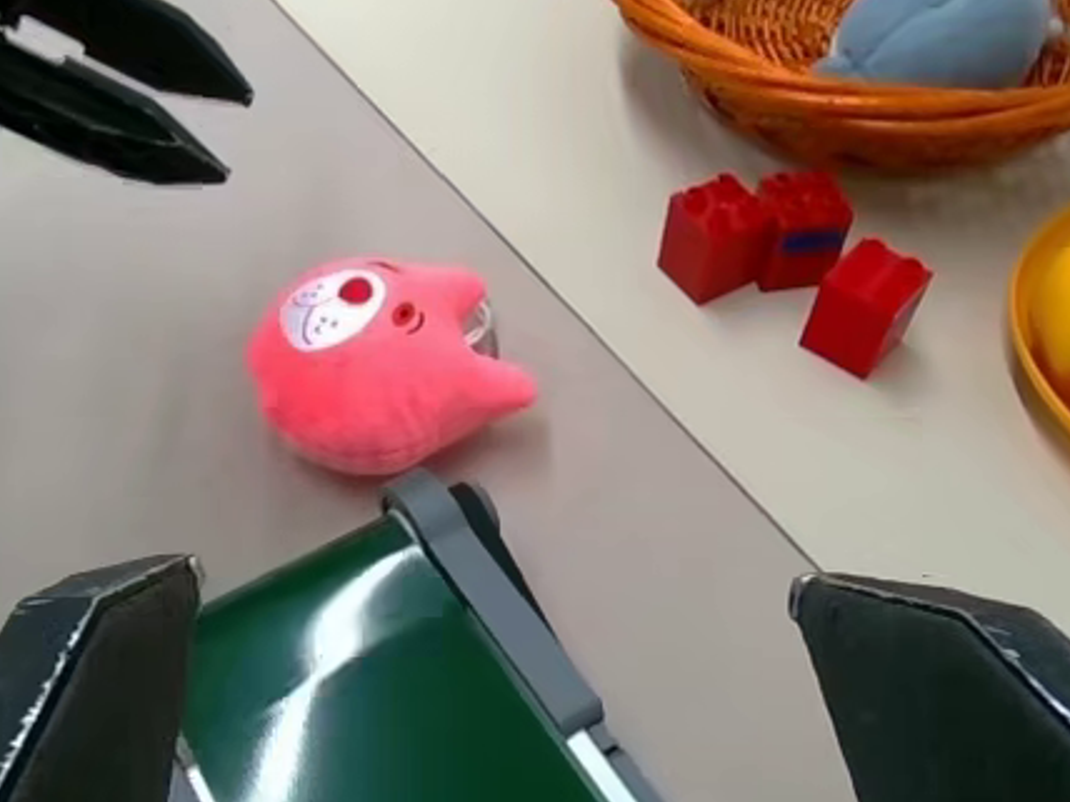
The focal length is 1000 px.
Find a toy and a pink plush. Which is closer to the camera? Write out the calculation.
Toy: at (956, 13), depth ~ 41.6 cm
Pink plush: at (373, 381), depth ~ 33.3 cm
Depths: 33.3 < 41.6
Closer: pink plush
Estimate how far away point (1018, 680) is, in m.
0.068
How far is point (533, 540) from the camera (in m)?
0.354
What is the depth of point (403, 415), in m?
0.337
